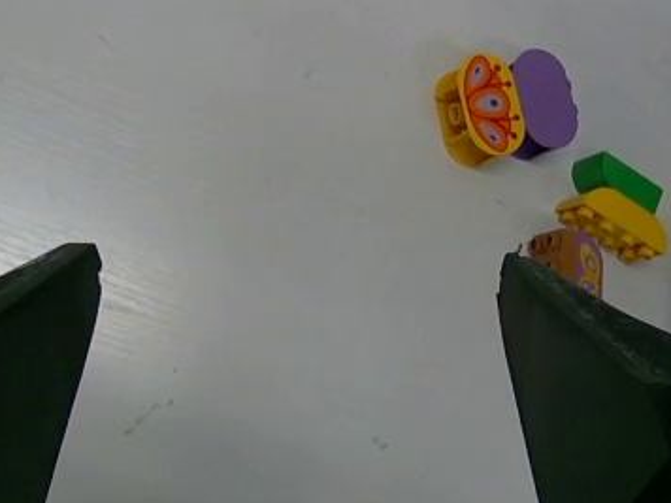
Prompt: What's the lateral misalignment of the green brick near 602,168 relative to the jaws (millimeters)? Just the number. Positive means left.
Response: -172

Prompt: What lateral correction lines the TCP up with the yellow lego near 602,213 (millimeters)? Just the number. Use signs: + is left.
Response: -170

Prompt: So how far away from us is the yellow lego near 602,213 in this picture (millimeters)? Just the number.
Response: 440

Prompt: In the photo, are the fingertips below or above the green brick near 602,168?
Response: below

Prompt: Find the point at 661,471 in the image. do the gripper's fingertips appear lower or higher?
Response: higher

